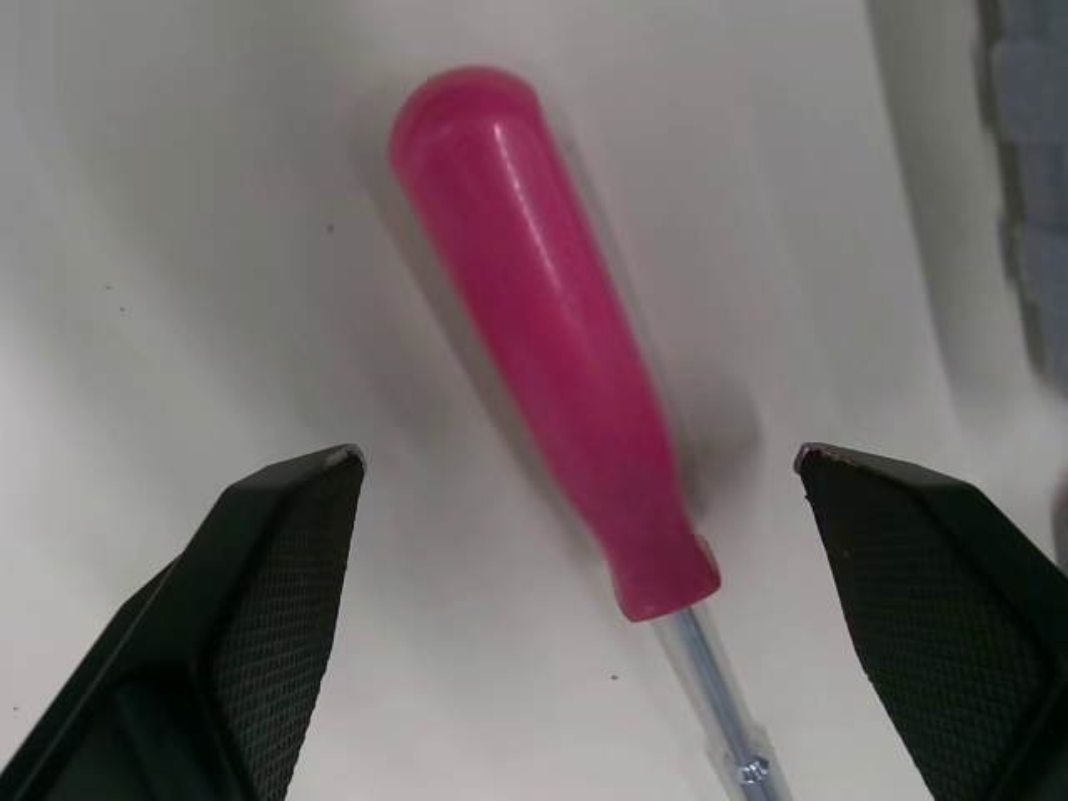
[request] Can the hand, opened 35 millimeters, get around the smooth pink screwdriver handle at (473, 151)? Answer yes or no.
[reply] yes
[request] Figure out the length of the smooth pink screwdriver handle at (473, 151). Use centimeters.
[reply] 8.1
